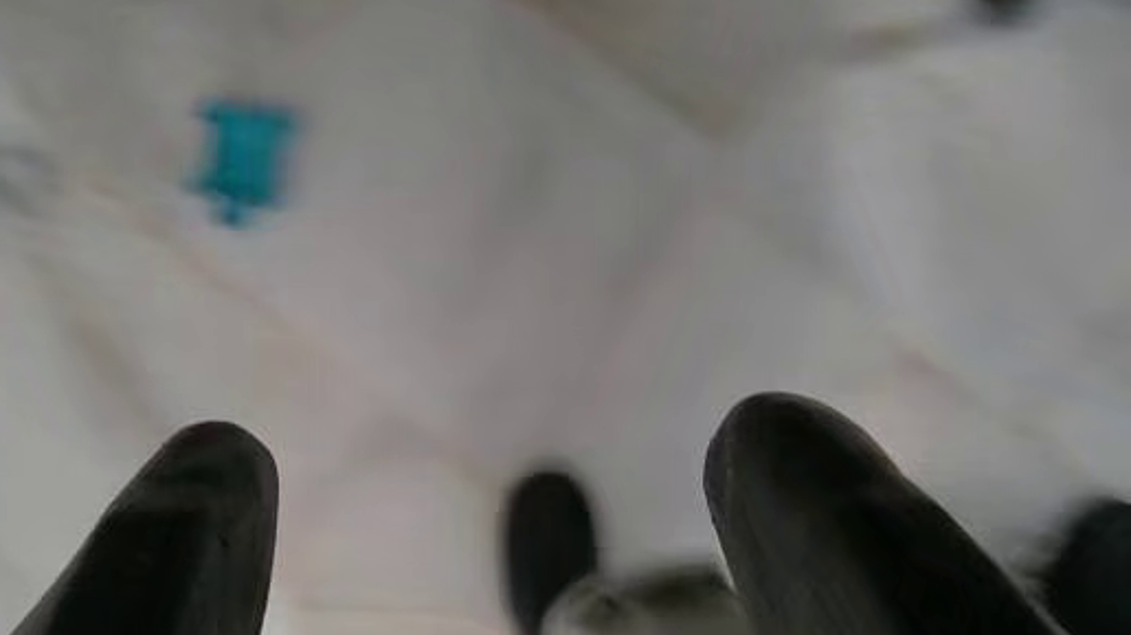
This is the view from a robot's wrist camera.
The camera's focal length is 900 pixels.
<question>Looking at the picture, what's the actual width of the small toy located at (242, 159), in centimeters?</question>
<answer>Around 6.5 centimeters, I'd say.</answer>
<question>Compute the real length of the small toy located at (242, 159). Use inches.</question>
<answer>3.6 inches.</answer>
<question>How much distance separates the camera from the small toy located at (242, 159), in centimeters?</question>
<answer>It's 63.1 centimeters away.</answer>
